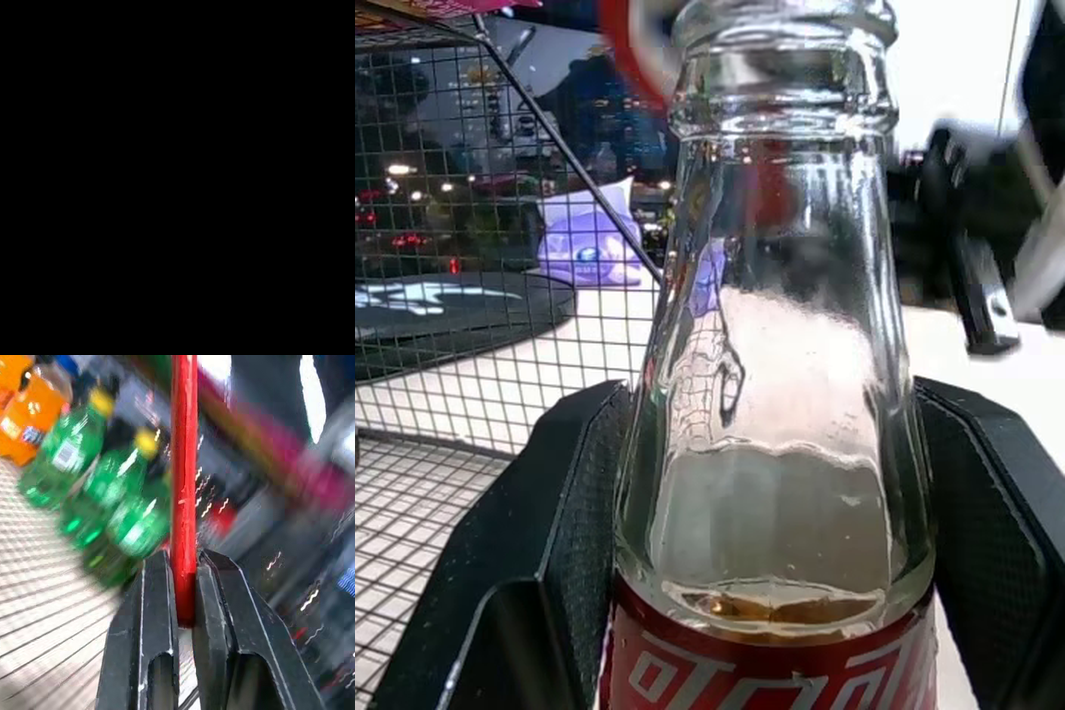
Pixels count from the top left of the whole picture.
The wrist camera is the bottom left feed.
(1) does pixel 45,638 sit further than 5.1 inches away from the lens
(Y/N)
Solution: Y
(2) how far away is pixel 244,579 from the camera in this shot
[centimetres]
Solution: The depth is 7.9 centimetres.
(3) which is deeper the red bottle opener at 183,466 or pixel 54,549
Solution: My answer is pixel 54,549.
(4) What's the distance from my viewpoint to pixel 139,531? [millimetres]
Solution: 308 millimetres.
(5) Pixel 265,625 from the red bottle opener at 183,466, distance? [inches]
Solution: ~1.9 inches
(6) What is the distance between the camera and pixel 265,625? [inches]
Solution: Pixel 265,625 sits about 2.6 inches away.
